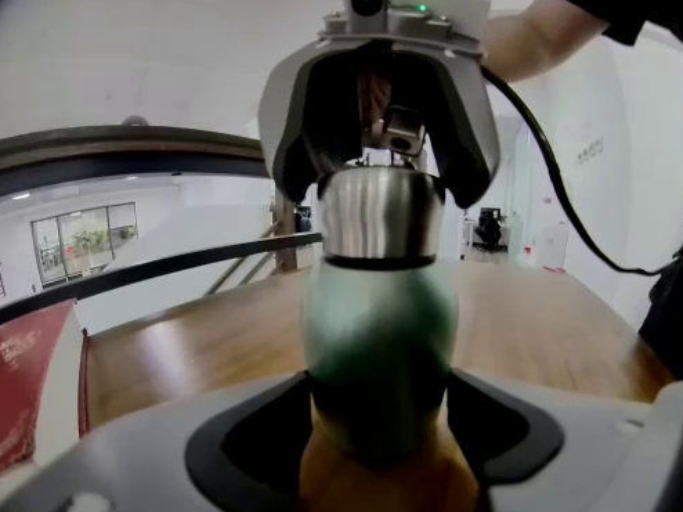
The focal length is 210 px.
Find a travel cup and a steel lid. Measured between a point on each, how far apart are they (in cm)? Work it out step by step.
Travel cup: pixel (378, 324), depth ≈ 7.3 cm
Steel lid: pixel (378, 216), depth ≈ 7.1 cm
Difference across the image ≈ 3.8 cm
Depth difference = 7.3 − 7.1 = 0.2 cm
Straight-line distance = √(difference across the image² + depth difference²) = √(3.8² + 0.2²) = 3.8 cm
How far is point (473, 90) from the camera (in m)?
0.066
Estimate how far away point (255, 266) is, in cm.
181.1
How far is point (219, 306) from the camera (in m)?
0.248
